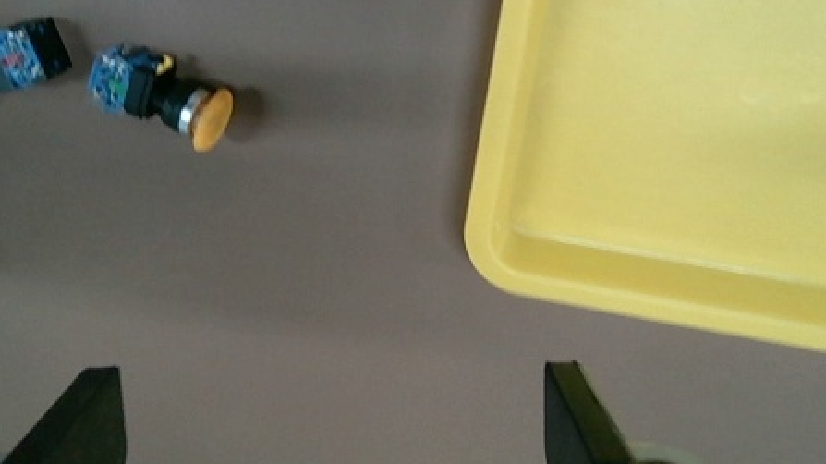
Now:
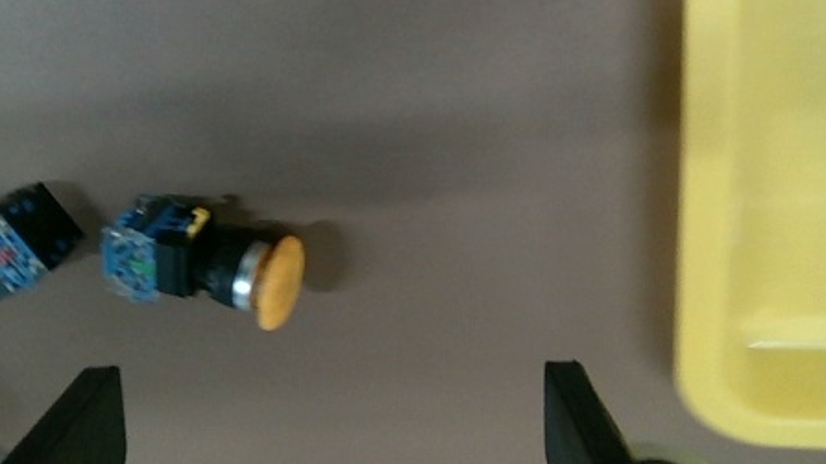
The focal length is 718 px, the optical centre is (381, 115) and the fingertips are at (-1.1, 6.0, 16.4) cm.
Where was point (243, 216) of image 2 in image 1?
[197, 73]
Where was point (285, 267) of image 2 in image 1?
[219, 106]
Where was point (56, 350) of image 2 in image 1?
[23, 152]
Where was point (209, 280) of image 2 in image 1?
[164, 105]
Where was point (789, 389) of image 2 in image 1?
[534, 257]
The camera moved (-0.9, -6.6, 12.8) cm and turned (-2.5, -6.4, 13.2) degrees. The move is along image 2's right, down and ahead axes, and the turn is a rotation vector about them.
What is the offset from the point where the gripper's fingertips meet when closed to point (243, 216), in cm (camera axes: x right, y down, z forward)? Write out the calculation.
Match in image 1: (197, 73)
Lens distortion: small
With the camera's turn undone = (197, 73) rotated by (2.5, 6.4, -13.2) degrees = (271, 76)
Disparity in y = 76 - 216 = -140 px
Pixels from centre = 76 - 115 = -39 px
Depth = (focal length · move down - pixels from centre · move ahead) / disparity = (718 · (-6.6) - (-39) · 12.8) / (-140) = (-4738.8 - (-499.2)) / (-140) = -4239.6 / (-140) = 30.3 cm
Right of the camera = (x - centre x) · depth / focal length = (243 - 381) · 30.3 / 718 = -5.8 cm
Down from the camera = (y - centre y) · depth / focal length = (216 - 115) · 30.3 / 718 = 4.3 cm
Offset = (right, down, depth) - fingertips = (-5.8, 4.3, 30.3) - (-1.1, 6.0, 16.4) = (-4.7, -1.7, 13.9) cm
Would the fingertips close on that exact spot? no
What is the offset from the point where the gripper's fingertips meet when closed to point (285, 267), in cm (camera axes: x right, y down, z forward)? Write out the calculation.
Match in image 1: (219, 106)
Lens distortion: small
With the camera's turn undone = (219, 106) rotated by (2.5, 6.4, -13.2) degrees = (299, 103)
Disparity in y = 103 - 267 = -164 px
Pixels from centre = 103 - 115 = -12 px
Depth = (focal length · move down - pixels from centre · move ahead) / disparity = (718 · (-6.6) - (-12) · 12.8) / (-164) = (-4738.8 - (-153.6)) / (-164) = -4585.2 / (-164) = 28.0 cm
Right of the camera = (x - centre x) · depth / focal length = (285 - 381) · 28.0 / 718 = -3.7 cm
Down from the camera = (y - centre y) · depth / focal length = (267 - 115) · 28.0 / 718 = 5.9 cm
Offset = (right, down, depth) - fingertips = (-3.7, 5.9, 28.0) - (-1.1, 6.0, 16.4) = (-2.6, -0.1, 11.6) cm
Would the fingertips close on that exact spot? no
